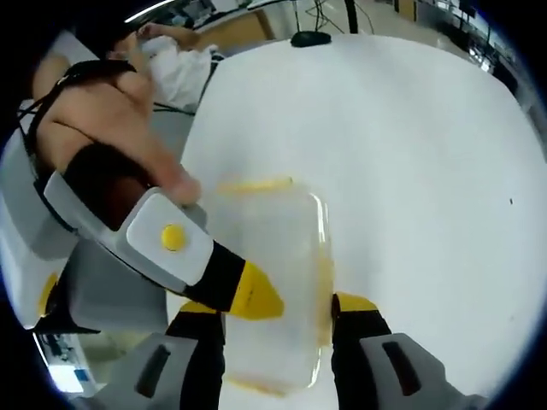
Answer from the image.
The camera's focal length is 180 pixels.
Operator: Let me know the depth of point <274, 284>.
A: 18.8 cm
B: 10.9 cm
Robot: A
Operator: Tell me the distance from the viewpoint to point <374, 73>.
A: 12.8 cm
B: 7.4 cm
C: 22.2 cm
D: 4.3 cm
Robot: C
Operator: What's the range from the camera to point <261, 222>?
A: 21.1 cm
B: 11.4 cm
Robot: A
Operator: How much distance separates the camera from point <421, 202>?
A: 8.8 cm
B: 28.8 cm
C: 15.9 cm
Robot: C
Operator: Report the point-to-point distance between point <421, 202> and point <374, 73>.
A: 40.8 cm
B: 24.8 cm
Robot: B
Operator: From where this photo was taken, how far away is point <350, 276>?
A: 4.7 cm
B: 8.9 cm
C: 16.7 cm
Robot: C
Operator: Say whether point <310, 248> is located less than 40 cm from the camera that shot this.
A: Yes
B: No
Robot: A
Operator: how far is point <310, 248> from point <261, 222> in real life
A: 10.7 cm
B: 6.5 cm
Robot: B
